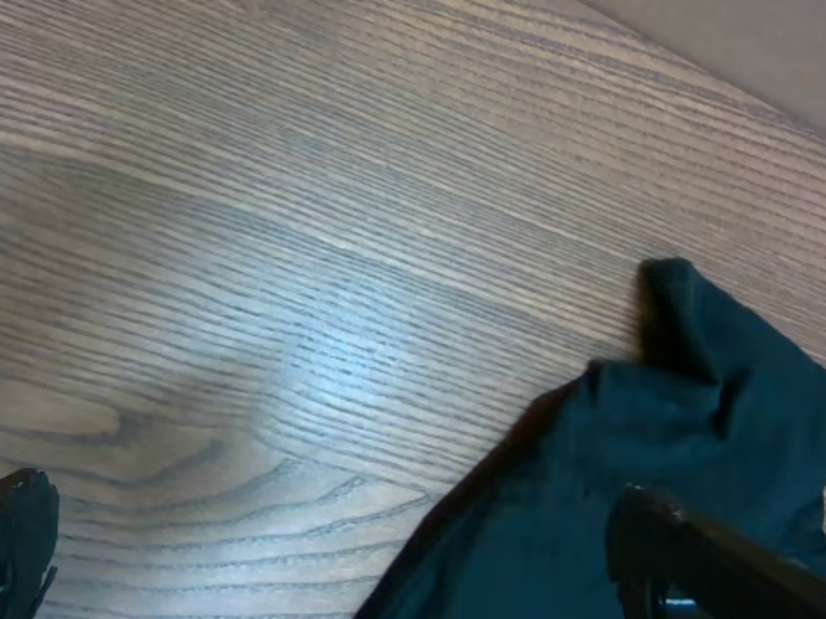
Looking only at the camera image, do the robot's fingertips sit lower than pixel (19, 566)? no
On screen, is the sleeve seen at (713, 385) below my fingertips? no
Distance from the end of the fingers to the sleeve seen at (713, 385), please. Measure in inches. approximately 10.3 inches
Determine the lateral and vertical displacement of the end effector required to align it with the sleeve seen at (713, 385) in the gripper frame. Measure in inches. right 7.2 inches, down 3.6 inches
